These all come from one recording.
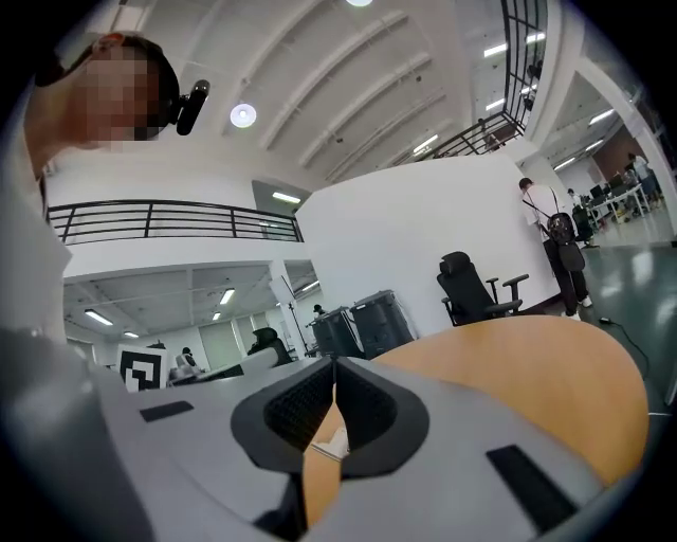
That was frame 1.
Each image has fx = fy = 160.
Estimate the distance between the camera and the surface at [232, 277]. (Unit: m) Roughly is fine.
3.1
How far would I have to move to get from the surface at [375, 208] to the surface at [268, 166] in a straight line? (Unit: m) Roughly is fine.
3.4
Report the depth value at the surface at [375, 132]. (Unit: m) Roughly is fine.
4.4
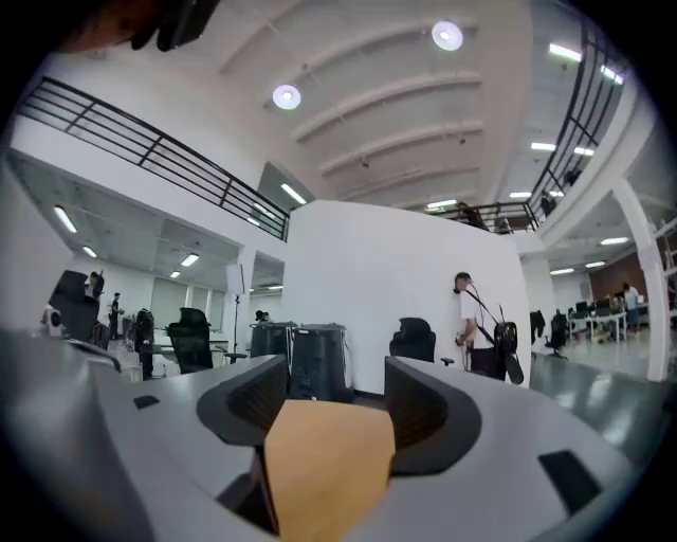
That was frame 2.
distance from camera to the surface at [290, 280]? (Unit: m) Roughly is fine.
3.1
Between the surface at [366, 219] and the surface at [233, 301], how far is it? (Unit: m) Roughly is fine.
2.6
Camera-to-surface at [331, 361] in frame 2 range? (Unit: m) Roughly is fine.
1.7
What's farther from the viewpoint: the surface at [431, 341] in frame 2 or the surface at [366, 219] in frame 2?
surface at [366, 219] in frame 2
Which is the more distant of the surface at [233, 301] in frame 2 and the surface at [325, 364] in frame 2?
surface at [233, 301] in frame 2
